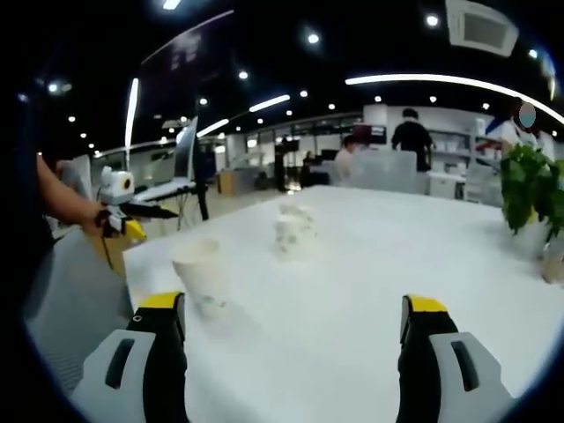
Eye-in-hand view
- depth at pixel (363, 98) (meters): 4.37
- pixel (292, 92) depth estimate (meters): 4.09
- line length pixel (370, 269) to pixel (292, 92) (meters): 4.99
- camera depth of pixel (290, 115) (meters): 5.40
- larger camera distance pixel (380, 337) or pixel (232, 129): pixel (232, 129)
- closer to viewer pixel (178, 161) vs pixel (370, 269): pixel (370, 269)
- est. distance pixel (178, 161) to pixel (380, 337) (meters): 0.91
